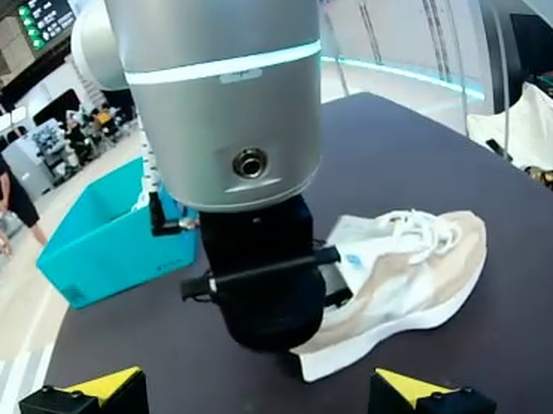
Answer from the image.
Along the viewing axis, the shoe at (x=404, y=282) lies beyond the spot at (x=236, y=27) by 18.0cm.
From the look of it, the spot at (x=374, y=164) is 63.3cm from the camera.
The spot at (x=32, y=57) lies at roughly 525.3cm from the camera.
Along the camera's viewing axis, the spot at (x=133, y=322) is 46.0cm out.
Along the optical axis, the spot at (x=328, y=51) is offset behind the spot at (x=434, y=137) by 502.3cm.
